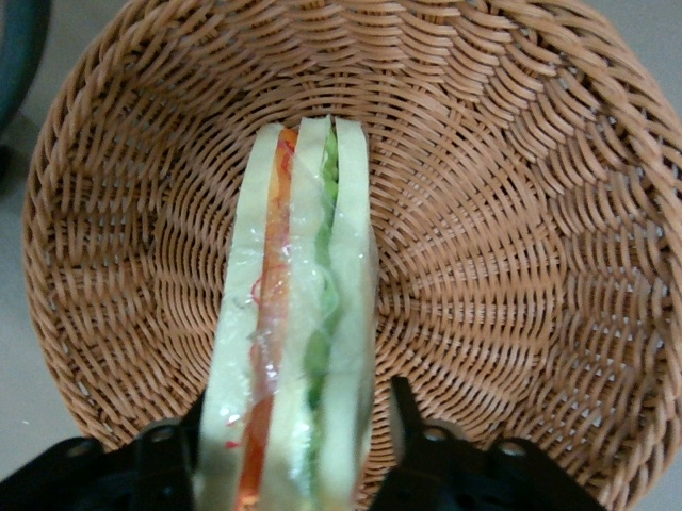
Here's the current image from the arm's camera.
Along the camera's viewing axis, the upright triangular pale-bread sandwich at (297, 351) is 125 millimetres out.
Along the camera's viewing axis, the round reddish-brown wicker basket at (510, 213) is 187 millimetres out.
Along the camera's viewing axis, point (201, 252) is 220 millimetres out.
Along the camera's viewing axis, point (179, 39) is 164 millimetres out.
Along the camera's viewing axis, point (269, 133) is 175 millimetres out.
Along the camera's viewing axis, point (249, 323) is 129 millimetres out.
